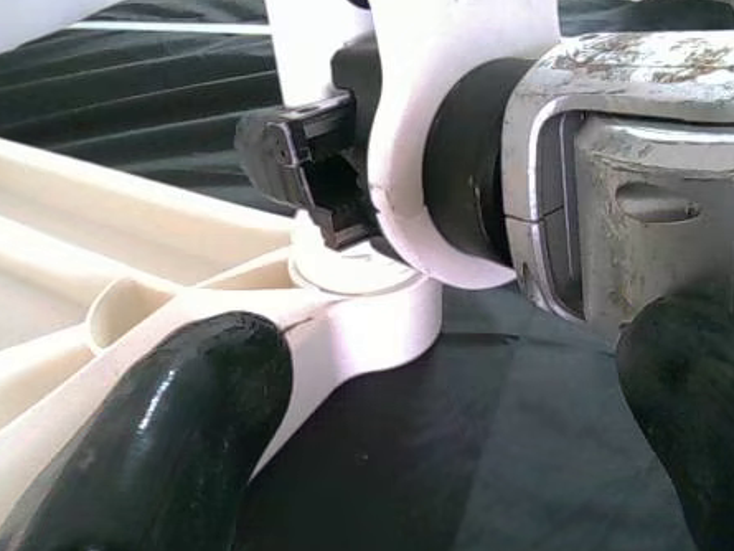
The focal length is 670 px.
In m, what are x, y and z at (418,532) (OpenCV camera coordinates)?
(0.018, 0.087, 0.223)

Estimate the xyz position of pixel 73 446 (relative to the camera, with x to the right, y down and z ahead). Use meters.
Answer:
(-0.029, 0.017, 0.067)

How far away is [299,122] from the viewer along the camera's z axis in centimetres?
14.5

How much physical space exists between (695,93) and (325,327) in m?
0.185

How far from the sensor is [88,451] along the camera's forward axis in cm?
6.5

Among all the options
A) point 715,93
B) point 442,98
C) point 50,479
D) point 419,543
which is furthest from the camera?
point 419,543

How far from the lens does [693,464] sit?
75 mm

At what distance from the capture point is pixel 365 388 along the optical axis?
0.285 meters

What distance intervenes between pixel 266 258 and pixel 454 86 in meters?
0.169

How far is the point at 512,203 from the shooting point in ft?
0.381

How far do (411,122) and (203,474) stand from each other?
82 millimetres

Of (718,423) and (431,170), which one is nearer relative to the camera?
(718,423)

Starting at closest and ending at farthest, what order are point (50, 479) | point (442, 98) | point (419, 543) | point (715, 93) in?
point (50, 479), point (715, 93), point (442, 98), point (419, 543)

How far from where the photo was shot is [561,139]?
10.7 cm

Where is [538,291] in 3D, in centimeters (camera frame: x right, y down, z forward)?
(3.1, 0.3, 12.1)

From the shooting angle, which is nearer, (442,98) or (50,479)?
(50,479)

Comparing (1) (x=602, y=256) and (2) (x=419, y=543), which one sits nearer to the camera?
(1) (x=602, y=256)

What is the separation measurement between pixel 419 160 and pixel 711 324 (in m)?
0.071

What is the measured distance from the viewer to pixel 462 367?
288mm

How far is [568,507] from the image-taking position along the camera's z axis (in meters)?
0.219

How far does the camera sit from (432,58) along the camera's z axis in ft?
0.424

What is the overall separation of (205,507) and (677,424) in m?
0.055
